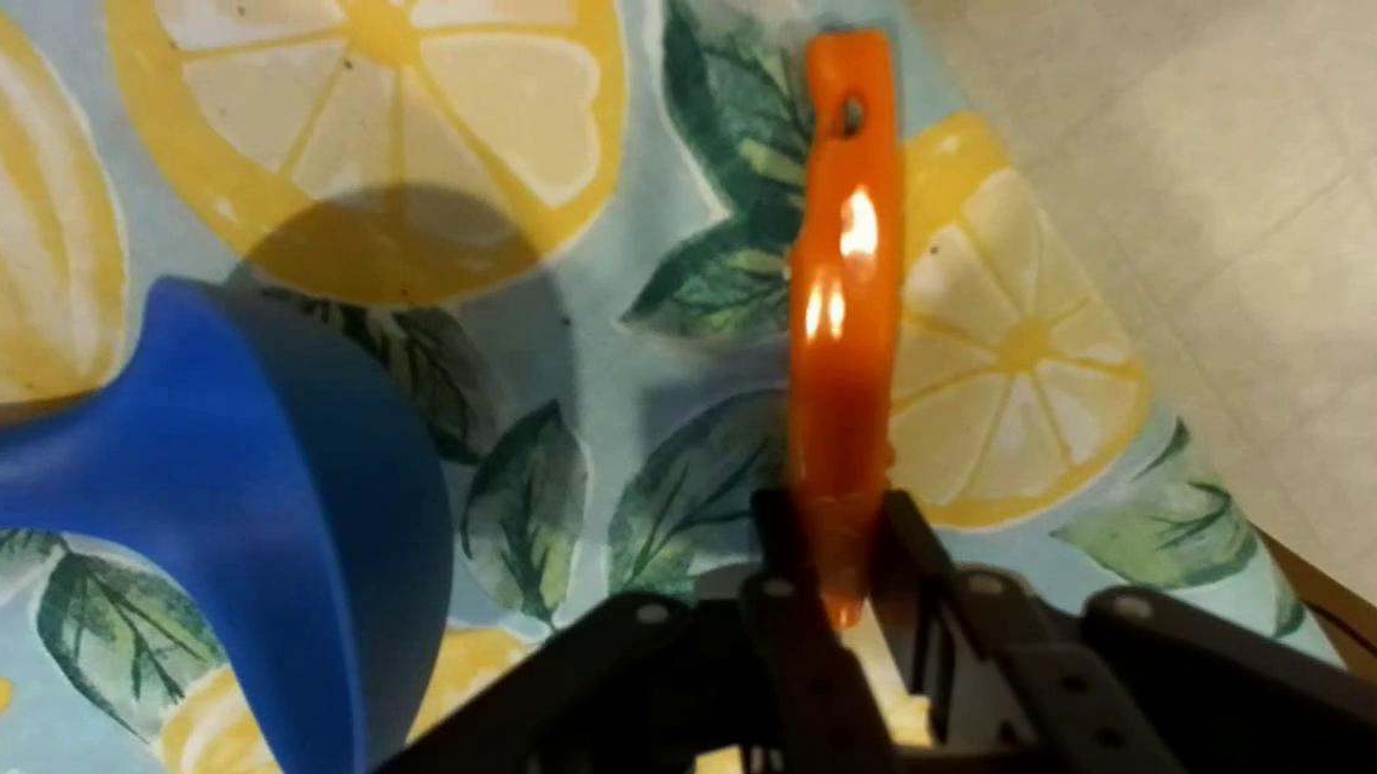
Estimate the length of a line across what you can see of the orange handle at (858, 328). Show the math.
Physical size ≈ 1.8 cm
Edges: (790, 326), (897, 330)
Size in pixels = √((897 − 790)² + (330 − 326)²) = 107 px
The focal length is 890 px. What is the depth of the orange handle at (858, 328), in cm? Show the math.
Distance = focal length × physical size / size in pixels = 890 × 1.8 / 107 = 15.0 cm
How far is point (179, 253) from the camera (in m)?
0.146
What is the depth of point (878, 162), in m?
0.138
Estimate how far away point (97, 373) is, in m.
0.153
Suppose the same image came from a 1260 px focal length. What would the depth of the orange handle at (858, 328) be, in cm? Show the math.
Distance = focal length × physical size / size in pixels = 1260 × 1.8 / 107 = 21.2 cm
